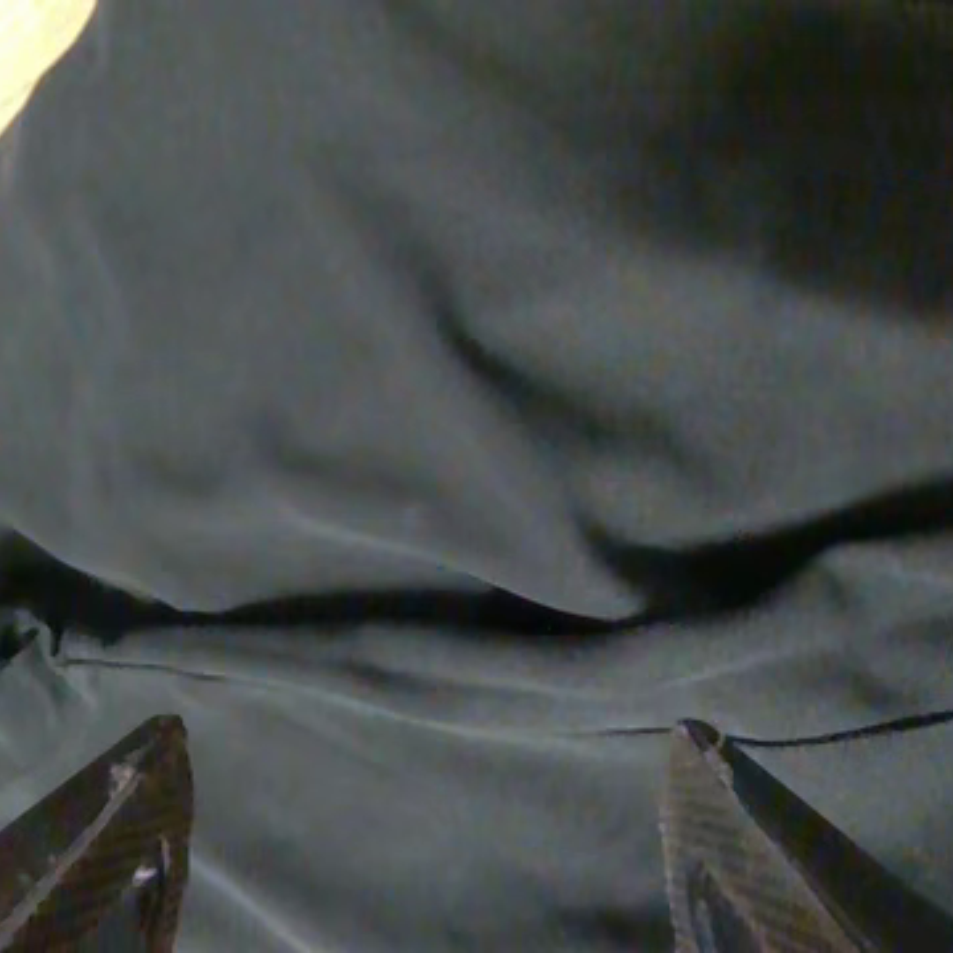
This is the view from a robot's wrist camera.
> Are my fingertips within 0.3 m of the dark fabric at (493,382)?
Yep.
